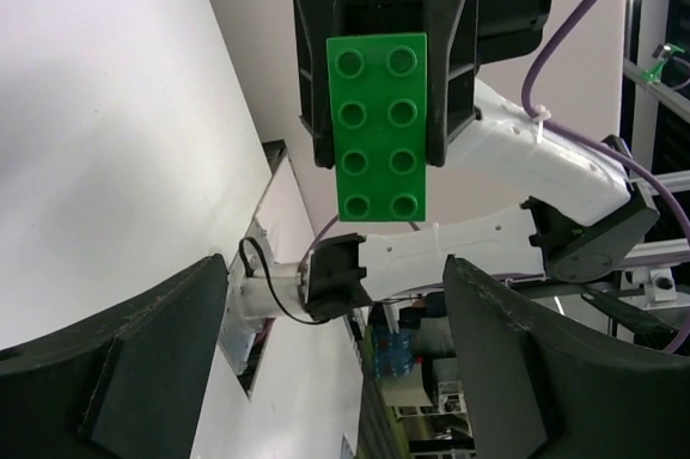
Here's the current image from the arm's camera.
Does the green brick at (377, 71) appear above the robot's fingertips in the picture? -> Yes.
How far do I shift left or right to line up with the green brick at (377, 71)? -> Maybe 1.5 cm right.
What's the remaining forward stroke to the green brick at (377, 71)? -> Roughly 4.7 cm.
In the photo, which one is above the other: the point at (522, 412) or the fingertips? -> In the photo, the fingertips are above the point at (522, 412).
